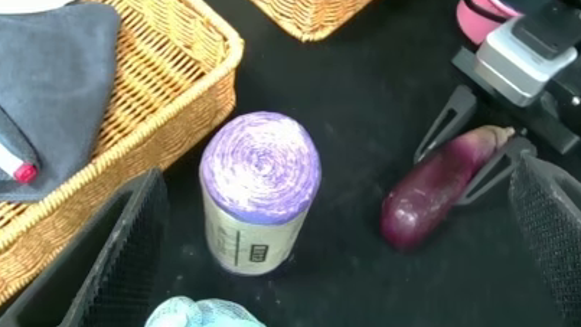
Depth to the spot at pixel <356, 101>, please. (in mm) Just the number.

410

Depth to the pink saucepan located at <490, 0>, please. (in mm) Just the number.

423

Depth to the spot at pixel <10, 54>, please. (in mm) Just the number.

336

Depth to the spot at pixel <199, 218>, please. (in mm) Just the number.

340

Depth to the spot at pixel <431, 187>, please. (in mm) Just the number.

328

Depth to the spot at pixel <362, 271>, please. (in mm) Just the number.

339

